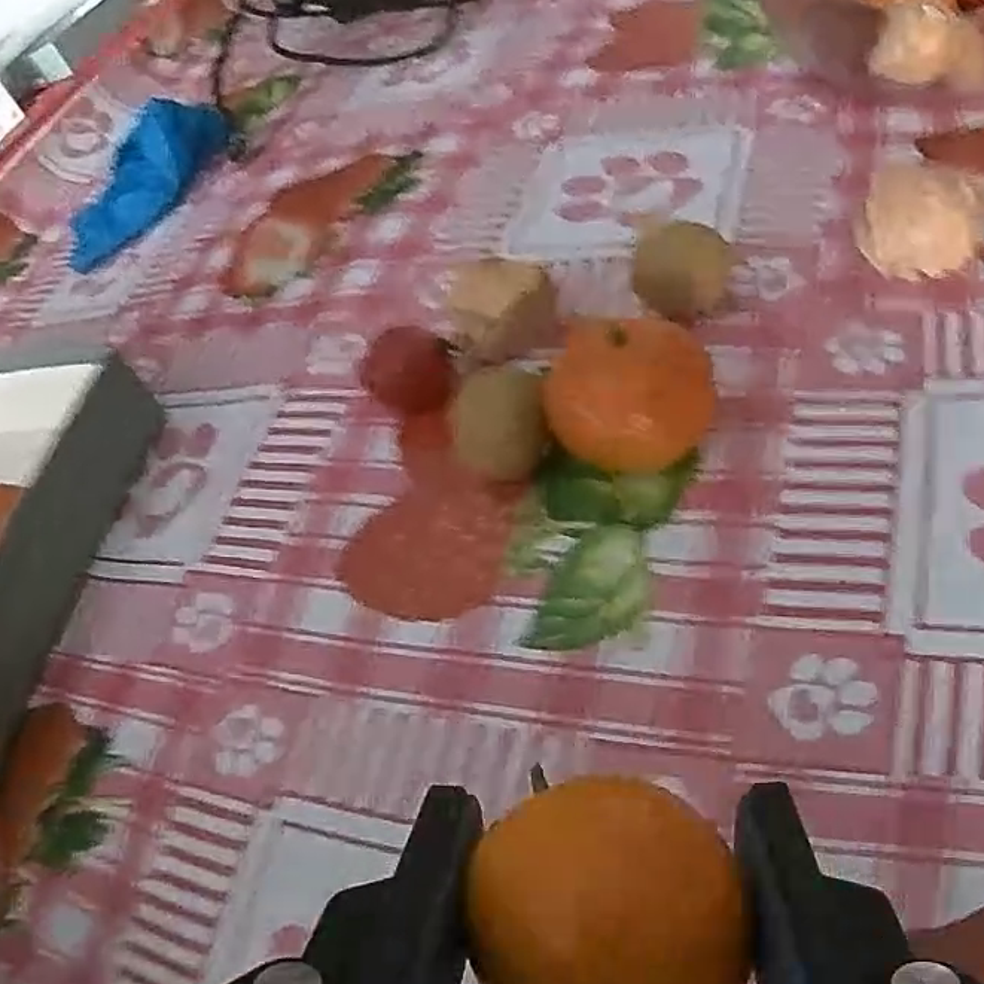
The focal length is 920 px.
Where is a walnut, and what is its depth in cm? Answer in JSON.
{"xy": [505, 307], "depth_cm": 22.8}
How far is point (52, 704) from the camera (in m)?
0.22
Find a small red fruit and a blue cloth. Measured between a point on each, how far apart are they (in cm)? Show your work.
Small red fruit: pixel (408, 371), depth ≈ 23.1 cm
Blue cloth: pixel (152, 173), depth ≈ 37.2 cm
Offset across the image ≈ 21.7 cm
Depth offset = 37.2 − 23.1 = 14.1 cm
Distance = √(offset across the image² + depth offset²) = √(21.7² + 14.1²) = 25.9 cm
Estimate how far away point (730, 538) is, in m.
0.20
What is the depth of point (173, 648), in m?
0.22
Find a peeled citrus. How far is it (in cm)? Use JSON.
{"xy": [922, 221], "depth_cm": 21.2}
